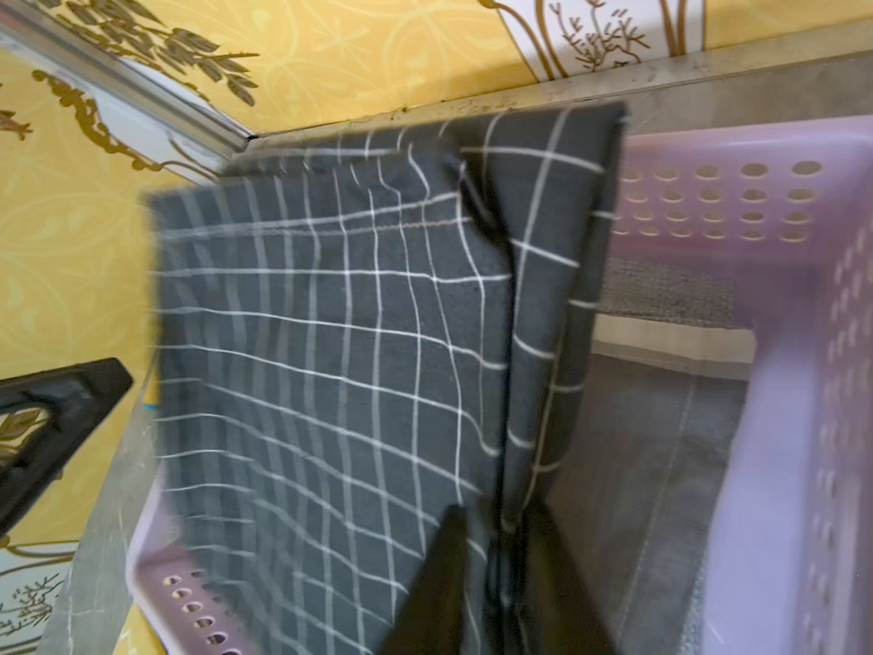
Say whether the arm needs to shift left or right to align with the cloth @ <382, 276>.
Left, I think.
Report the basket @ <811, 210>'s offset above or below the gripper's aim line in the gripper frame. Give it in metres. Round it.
It's 0.05 m up.
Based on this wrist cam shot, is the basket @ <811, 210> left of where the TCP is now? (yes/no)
no
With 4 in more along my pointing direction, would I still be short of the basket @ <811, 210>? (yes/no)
no
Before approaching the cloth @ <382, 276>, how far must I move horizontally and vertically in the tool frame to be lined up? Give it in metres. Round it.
Move 0.03 m left and 0.04 m up.
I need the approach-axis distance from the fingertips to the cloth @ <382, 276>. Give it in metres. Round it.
Approx. 0.05 m.
